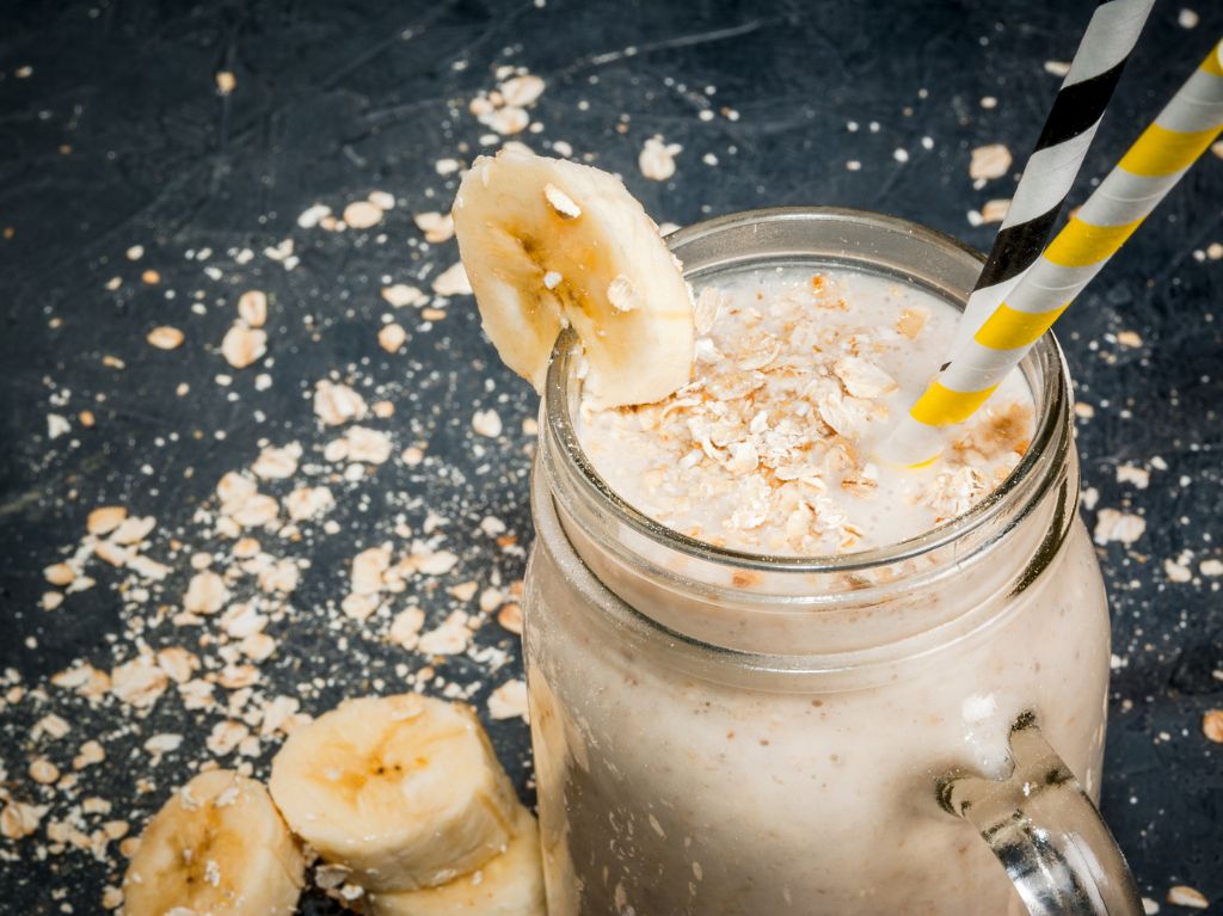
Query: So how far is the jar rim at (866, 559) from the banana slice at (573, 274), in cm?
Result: Around 5.9 centimeters
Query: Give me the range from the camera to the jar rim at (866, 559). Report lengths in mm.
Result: Around 279 millimeters
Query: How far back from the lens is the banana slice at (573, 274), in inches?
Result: Around 12.2 inches
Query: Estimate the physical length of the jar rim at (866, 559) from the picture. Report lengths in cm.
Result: Around 6.6 centimeters
